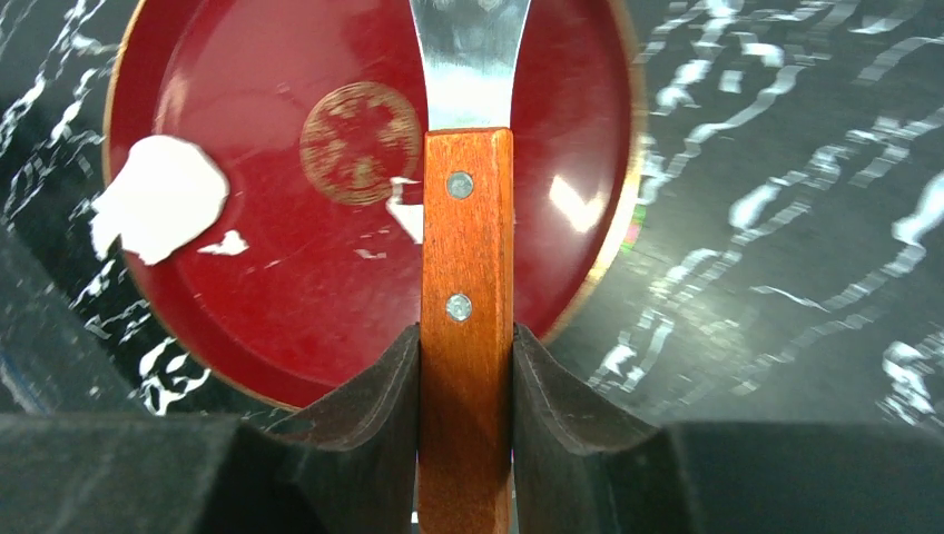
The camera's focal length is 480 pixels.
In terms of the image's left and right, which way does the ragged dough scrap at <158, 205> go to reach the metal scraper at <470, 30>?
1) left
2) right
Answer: 2) right
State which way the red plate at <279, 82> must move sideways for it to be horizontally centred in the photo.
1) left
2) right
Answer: 2) right
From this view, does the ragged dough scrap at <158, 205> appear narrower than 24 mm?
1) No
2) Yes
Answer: 1) No
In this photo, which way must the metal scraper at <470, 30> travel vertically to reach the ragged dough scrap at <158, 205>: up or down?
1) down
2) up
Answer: 1) down
